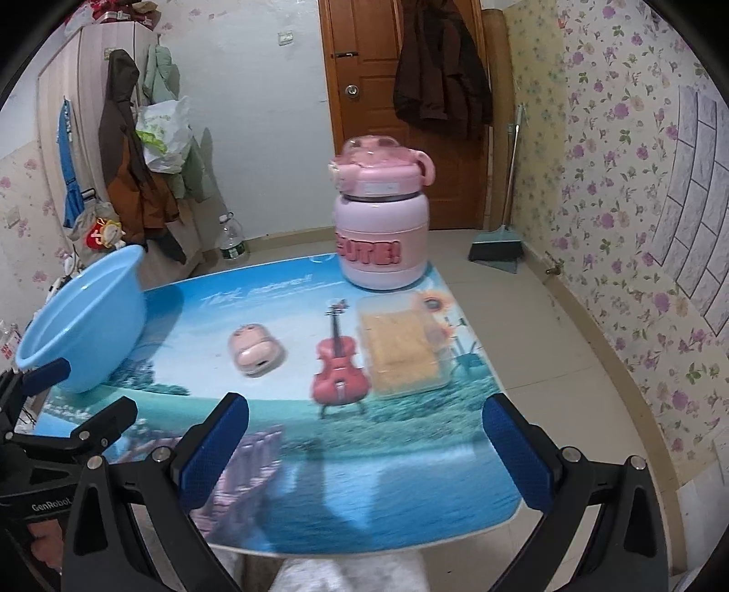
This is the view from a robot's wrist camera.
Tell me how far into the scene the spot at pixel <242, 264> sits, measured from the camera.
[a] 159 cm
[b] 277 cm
a
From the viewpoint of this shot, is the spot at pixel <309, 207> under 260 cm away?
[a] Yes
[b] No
a
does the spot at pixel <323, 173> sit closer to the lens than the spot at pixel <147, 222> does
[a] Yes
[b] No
b
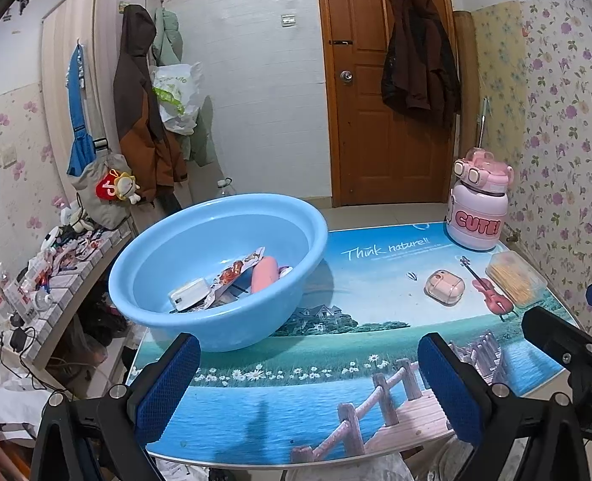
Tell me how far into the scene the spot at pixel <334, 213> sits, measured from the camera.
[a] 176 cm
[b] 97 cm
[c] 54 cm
a
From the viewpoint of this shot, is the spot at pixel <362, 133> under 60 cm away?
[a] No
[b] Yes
a
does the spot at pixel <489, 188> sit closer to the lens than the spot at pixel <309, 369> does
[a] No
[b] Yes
a
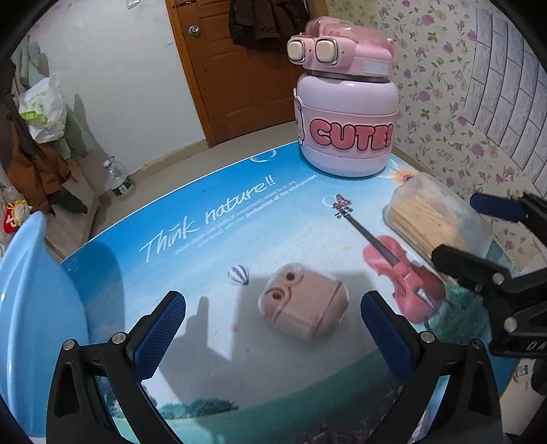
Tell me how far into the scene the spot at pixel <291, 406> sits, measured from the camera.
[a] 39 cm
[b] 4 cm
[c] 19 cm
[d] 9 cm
d
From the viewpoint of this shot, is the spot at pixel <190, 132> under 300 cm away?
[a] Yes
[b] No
a
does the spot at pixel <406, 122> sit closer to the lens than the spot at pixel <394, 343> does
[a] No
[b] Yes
a
